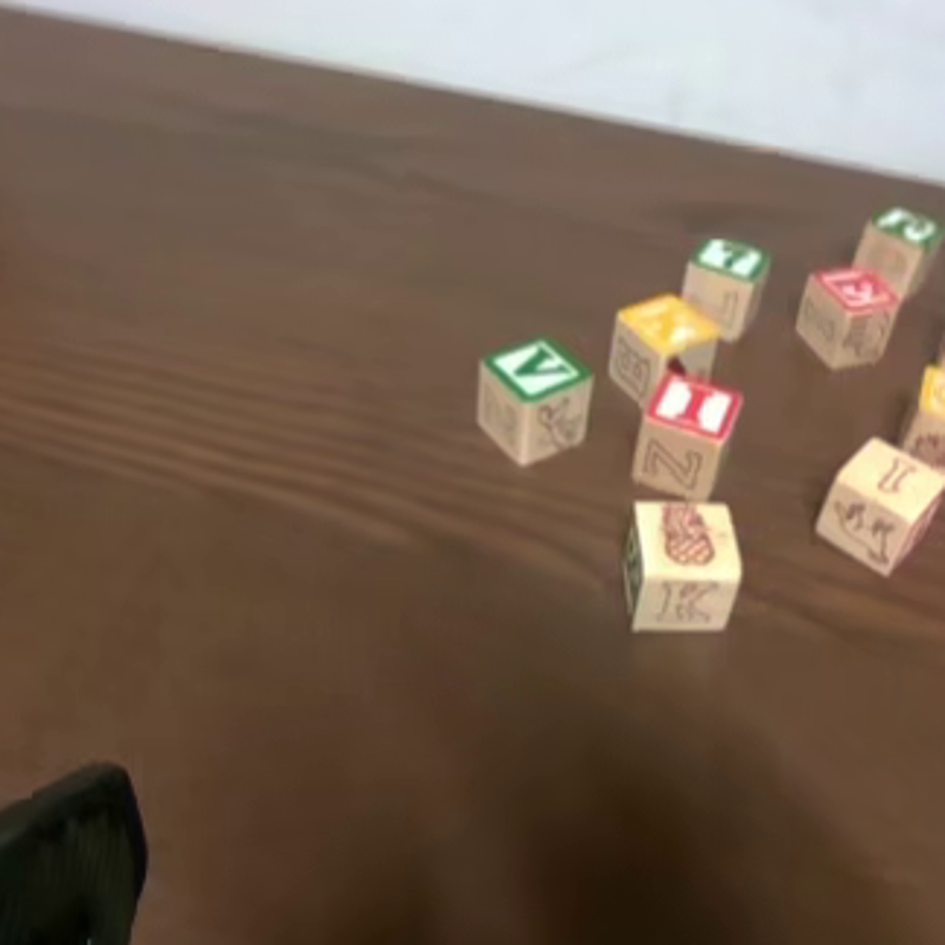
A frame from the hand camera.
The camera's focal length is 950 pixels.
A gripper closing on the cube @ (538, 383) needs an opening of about 1.5 inches.
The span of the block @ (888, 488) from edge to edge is 1.3 inches.
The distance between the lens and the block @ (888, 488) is 12.5 inches.
